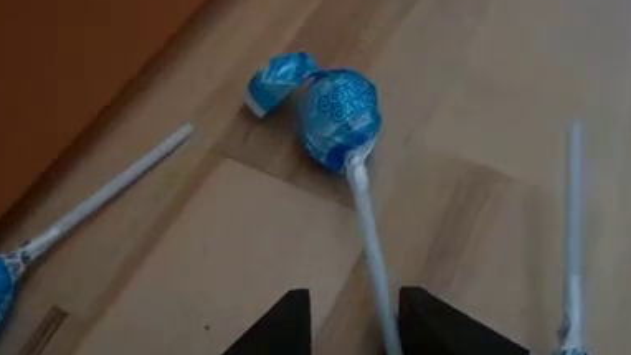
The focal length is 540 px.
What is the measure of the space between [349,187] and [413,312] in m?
0.043

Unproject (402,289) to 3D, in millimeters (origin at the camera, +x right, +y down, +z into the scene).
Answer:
(17, 22, 105)

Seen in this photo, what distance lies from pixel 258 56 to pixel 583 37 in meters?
0.093

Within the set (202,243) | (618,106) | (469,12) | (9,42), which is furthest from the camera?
(469,12)

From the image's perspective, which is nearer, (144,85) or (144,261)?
(144,261)

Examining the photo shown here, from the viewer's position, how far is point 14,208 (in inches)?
4.90

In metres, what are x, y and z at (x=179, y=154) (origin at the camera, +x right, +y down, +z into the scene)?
(-0.034, -0.006, 0.134)

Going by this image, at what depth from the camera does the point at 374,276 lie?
115 mm

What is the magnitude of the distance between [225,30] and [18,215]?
77 millimetres

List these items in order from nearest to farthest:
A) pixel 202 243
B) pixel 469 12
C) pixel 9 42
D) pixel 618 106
pixel 9 42 < pixel 202 243 < pixel 618 106 < pixel 469 12

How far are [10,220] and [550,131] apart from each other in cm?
13.4

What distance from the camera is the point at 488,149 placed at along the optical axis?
135 mm

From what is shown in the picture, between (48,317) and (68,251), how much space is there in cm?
1.6

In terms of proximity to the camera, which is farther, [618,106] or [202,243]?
[618,106]

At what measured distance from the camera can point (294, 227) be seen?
0.122m

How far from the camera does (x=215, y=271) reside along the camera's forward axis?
11.6cm

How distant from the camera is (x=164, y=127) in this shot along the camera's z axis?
0.140 meters

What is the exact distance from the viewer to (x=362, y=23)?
16.2cm

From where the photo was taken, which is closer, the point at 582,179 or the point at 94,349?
the point at 94,349

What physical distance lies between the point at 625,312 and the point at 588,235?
0.019 meters

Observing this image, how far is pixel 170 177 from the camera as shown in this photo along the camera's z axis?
130 mm

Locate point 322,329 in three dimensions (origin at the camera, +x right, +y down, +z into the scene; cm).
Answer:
(0.2, 3.1, 10.8)

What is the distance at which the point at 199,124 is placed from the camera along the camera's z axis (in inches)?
5.52
